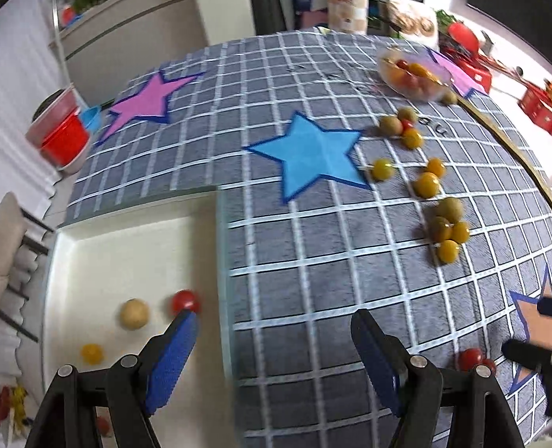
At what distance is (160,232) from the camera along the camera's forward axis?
0.688 feet

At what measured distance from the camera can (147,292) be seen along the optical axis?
18.1 cm

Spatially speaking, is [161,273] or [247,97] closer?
[161,273]

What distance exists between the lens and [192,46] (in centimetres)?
119.4

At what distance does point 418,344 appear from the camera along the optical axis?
0.145m

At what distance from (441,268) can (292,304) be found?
0.132 m

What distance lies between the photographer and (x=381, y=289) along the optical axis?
169mm

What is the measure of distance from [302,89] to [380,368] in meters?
0.331

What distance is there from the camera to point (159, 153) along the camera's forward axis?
0.267m

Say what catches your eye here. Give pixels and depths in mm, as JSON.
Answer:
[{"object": "white tray", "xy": [130, 237], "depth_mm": 211}, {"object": "tan round fruit", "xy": [135, 313], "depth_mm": 153}, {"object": "red tomato", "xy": [185, 300], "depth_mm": 159}]

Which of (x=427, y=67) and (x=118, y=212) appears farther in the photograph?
(x=427, y=67)

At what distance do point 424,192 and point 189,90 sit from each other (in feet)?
1.193

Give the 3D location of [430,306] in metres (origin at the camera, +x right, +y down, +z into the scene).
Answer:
(0.124, 0.063, 0.157)

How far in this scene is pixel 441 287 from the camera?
163 millimetres

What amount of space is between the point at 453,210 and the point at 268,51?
0.421 m

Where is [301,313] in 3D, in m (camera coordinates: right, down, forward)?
(0.019, 0.065, 0.167)

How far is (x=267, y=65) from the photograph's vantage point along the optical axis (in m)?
0.351

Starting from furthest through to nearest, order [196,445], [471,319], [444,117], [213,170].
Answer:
[444,117] > [213,170] > [471,319] > [196,445]
